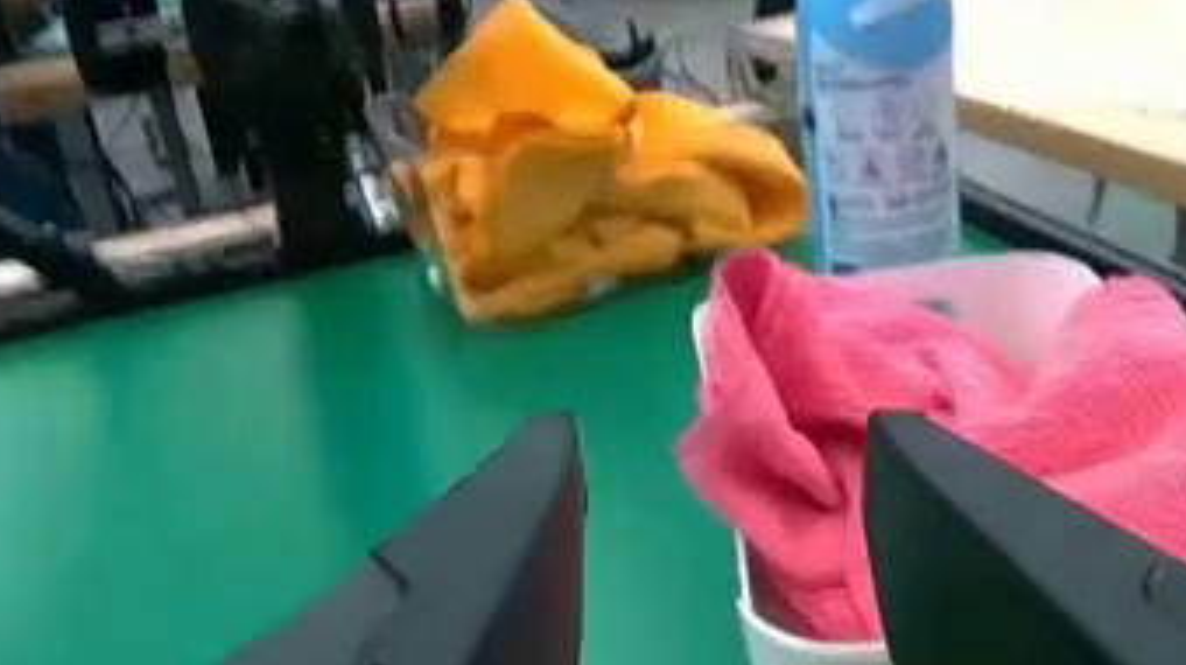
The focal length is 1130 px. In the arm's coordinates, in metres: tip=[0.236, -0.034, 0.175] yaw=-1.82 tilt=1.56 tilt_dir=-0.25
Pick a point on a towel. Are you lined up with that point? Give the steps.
Towel: at (1124, 418)
Where the gripper would land if lowered straight down: below the image
Error right in the image ≈ 0.103 m
Error up in the image ≈ 0.148 m
Image right, in the arm's axes = (cos(yaw), sin(yaw)) = (cos(-1.82), sin(-1.82)) = (-0.247, -0.969)
Image up, in the arm's axes = (-sin(yaw), cos(yaw)) = (0.969, -0.247)
Move = error right × image right + error up × image up = 0.103 × (-0.247, -0.969) + 0.148 × (0.969, -0.247) = (0.118, -0.136) m
Goal = tip + move = (0.236, -0.034) + (0.118, -0.136) = (0.354, -0.170) m
Length of the move = √(0.118² + (-0.136)²) = 0.180 m
Lined up (within 0.02 m)? 0.180 ≥ 0.02, so no
